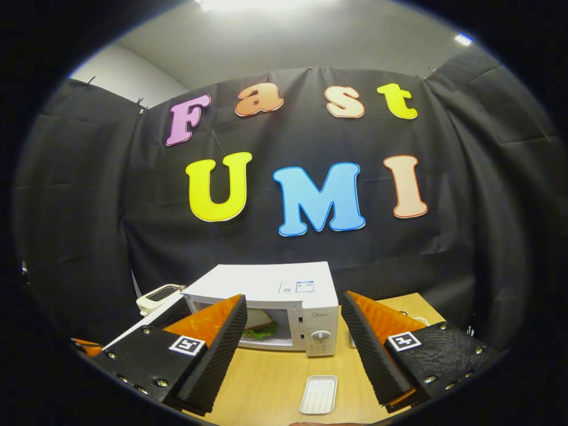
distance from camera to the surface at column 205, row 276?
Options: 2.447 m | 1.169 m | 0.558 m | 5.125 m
0.558 m
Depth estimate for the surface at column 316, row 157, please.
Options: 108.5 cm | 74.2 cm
74.2 cm
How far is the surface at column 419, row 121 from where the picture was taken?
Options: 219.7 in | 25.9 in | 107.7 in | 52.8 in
25.9 in
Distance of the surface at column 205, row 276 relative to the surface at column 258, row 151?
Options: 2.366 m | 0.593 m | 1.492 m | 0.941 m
0.593 m
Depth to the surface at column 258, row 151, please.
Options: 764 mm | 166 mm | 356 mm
764 mm
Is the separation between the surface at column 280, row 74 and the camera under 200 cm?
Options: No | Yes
Yes
